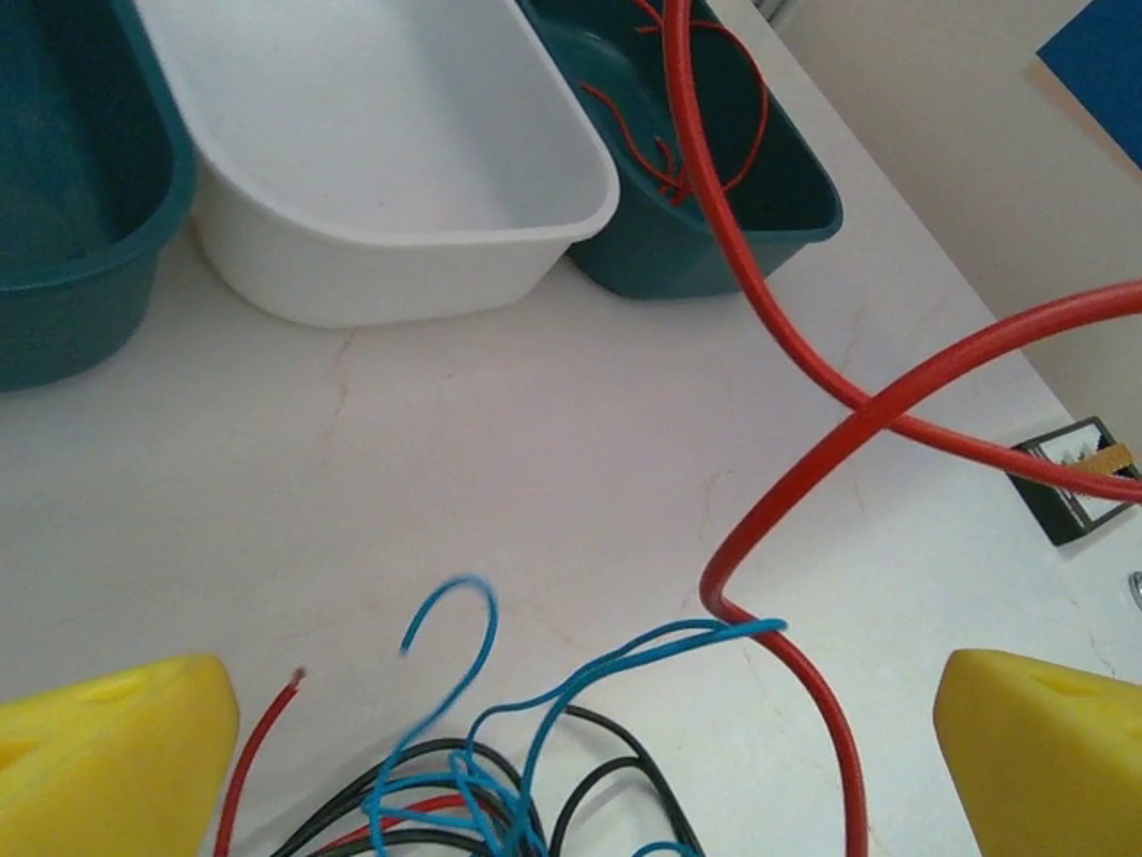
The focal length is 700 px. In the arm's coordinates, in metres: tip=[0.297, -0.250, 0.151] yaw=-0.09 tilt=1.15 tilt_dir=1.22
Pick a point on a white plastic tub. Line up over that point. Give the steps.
White plastic tub: pixel (405, 159)
Spot straight below the gripper: (347, 813)
Gap right in the image ~ -0.024 m, ignoring height (the point only appears right of the landing spot because of the viewpoint)
Gap up in the image ~ 0.269 m
Image right, in the arm's axes = (cos(yaw), sin(yaw)) = (cos(-0.09), sin(-0.09)) = (0.996, -0.090)
Image up, in the arm's axes = (-sin(yaw), cos(yaw)) = (0.090, 0.996)
Move = gap right * image right + gap up * image up = -0.024 * (0.996, -0.090) + 0.269 * (0.090, 0.996) = (0.000, 0.270) m
New position = tip + move = (0.297, -0.250) + (0.000, 0.270) = (0.297, 0.020) m
Distance to move = sqrt(0.000**2 + 0.270**2) = 0.270 m
Lined up before moving (within 0.02 m)? 0.270 >= 0.02, so no
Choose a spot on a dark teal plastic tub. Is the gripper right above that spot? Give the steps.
Dark teal plastic tub: pixel (97, 156)
Spot straight below the gripper: (347, 813)
Gap right in the image ~ -0.126 m
Gap up in the image ~ 0.192 m
Image right, in the arm's axes = (cos(yaw), sin(yaw)) = (cos(-0.09), sin(-0.09)) = (0.996, -0.090)
Image up, in the arm's axes = (-sin(yaw), cos(yaw)) = (0.090, 0.996)
Move = gap right * image right + gap up * image up = -0.126 * (0.996, -0.090) + 0.192 * (0.090, 0.996) = (-0.108, 0.203) m
New position = tip + move = (0.297, -0.250) + (-0.108, 0.203) = (0.189, -0.047) m
Distance to move = sqrt((-0.108)**2 + 0.203**2) = 0.230 m
Lined up (within 0.02 m)? 0.230 >= 0.02, so no
